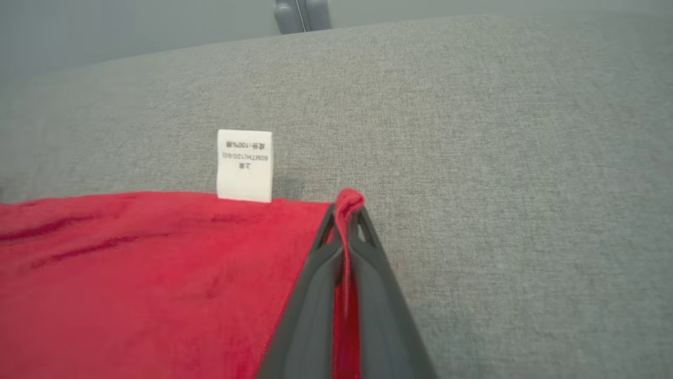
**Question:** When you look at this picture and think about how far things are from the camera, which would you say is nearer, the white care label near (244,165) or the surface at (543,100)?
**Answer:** The white care label near (244,165) is closer.

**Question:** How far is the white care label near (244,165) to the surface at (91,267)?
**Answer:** Straight line: 0.098 meters.

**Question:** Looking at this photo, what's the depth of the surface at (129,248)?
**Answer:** Close to 0.137 meters.

